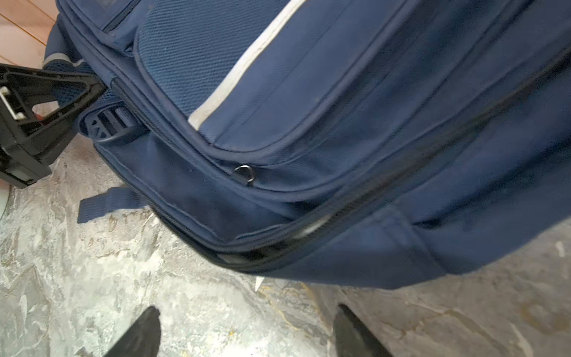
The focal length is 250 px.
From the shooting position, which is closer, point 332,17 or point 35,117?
point 332,17

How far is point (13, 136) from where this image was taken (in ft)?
0.462

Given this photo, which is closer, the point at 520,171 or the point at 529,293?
the point at 520,171

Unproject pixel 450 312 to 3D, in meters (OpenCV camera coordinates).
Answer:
(0.077, 0.061, 0.135)

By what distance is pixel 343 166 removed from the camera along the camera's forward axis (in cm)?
11.5

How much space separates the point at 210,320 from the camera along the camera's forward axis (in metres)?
0.168

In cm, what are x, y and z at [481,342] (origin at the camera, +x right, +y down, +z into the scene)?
(8.7, 6.9, 12.9)

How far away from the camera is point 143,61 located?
0.147 metres

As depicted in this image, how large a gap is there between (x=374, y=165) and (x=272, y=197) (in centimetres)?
4.8

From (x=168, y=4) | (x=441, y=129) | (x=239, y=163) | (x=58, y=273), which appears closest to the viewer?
(x=441, y=129)

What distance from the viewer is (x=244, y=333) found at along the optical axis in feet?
0.522

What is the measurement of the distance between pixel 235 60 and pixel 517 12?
0.114 metres

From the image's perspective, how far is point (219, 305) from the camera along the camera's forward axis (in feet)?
0.555

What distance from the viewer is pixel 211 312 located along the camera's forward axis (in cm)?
17.0

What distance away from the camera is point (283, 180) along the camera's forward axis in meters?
0.123

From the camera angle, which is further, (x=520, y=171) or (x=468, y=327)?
(x=468, y=327)

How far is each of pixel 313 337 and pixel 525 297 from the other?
99mm

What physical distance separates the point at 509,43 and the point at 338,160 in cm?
7.2

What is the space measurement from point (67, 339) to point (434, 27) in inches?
13.57

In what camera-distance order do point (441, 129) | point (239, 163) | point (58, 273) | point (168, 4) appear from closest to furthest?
point (441, 129) < point (239, 163) < point (168, 4) < point (58, 273)

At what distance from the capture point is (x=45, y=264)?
243 mm

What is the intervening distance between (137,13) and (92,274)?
0.223 metres

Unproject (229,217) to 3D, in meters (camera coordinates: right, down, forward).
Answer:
(-0.032, 0.020, 0.136)
